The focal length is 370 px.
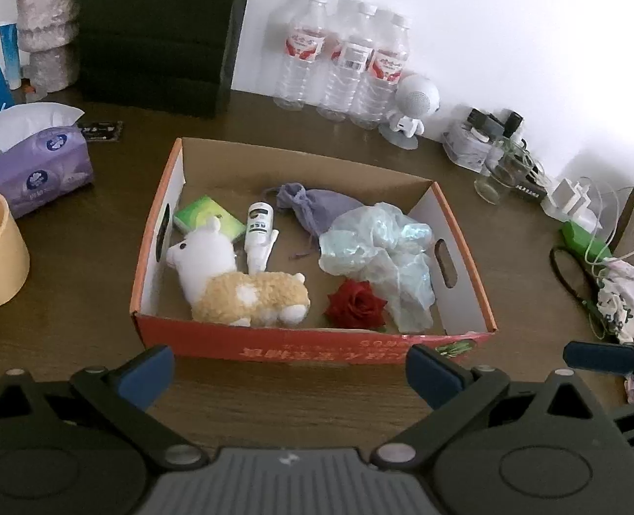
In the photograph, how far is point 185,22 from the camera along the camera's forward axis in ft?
1.350

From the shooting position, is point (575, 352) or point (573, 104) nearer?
point (575, 352)

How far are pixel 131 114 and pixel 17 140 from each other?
225 millimetres

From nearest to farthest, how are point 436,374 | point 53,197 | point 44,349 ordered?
1. point 436,374
2. point 44,349
3. point 53,197

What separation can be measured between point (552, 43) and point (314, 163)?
0.571 m

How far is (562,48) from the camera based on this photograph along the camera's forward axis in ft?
1.706

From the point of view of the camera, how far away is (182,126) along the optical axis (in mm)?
509

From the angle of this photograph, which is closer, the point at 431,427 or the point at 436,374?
the point at 431,427

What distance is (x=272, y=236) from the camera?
0.374m

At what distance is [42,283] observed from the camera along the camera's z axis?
29.2cm

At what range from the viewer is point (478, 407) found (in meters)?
0.075

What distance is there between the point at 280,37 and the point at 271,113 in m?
0.141

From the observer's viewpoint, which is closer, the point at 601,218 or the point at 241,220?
the point at 241,220

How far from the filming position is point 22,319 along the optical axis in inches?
10.35

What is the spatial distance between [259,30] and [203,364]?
540 millimetres

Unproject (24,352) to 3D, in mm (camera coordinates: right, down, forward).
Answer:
(-263, 87, 246)

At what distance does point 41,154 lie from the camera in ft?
0.994

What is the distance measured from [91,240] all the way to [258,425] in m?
0.258

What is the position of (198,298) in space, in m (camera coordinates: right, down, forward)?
(-0.096, 0.033, 0.286)

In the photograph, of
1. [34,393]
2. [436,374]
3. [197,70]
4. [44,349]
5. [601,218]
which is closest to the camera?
[34,393]

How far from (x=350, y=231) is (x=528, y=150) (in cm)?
60.7

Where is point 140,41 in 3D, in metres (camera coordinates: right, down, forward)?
(-0.255, -0.321, 0.427)

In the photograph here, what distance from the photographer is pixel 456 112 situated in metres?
0.663
